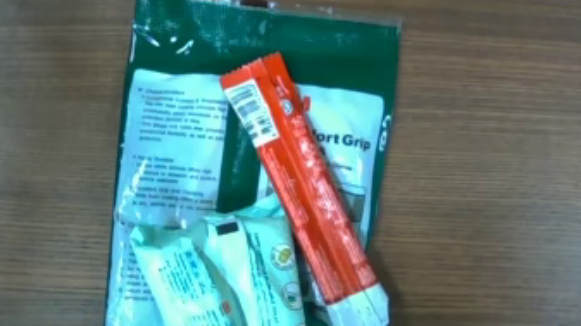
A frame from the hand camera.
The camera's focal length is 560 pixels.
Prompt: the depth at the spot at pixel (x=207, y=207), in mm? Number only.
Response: 280

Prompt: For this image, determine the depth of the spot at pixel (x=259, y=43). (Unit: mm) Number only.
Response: 289

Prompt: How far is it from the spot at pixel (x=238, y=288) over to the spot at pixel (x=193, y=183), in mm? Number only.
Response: 58

